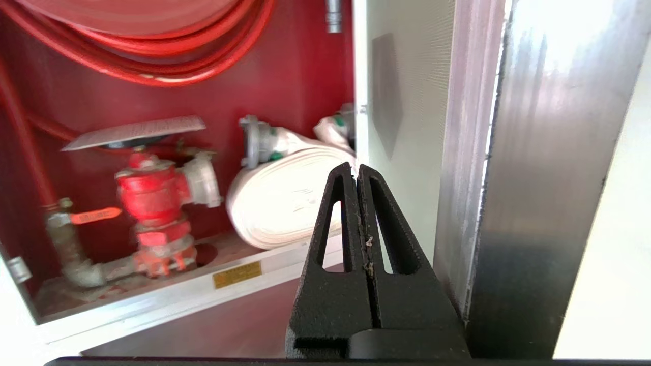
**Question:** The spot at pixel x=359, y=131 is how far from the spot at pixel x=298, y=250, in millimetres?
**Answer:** Straight line: 270 millimetres.

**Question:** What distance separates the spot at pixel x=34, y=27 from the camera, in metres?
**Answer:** Somewhere near 0.456 metres.

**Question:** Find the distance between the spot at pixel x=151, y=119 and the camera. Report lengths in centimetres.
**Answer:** About 63.0 centimetres.

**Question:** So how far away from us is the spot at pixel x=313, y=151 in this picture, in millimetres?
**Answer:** Maybe 670 millimetres.

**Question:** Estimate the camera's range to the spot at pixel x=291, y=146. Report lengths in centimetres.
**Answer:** The spot at pixel x=291, y=146 sits about 66.1 centimetres away.

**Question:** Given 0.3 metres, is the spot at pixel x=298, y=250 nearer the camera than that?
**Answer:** No.

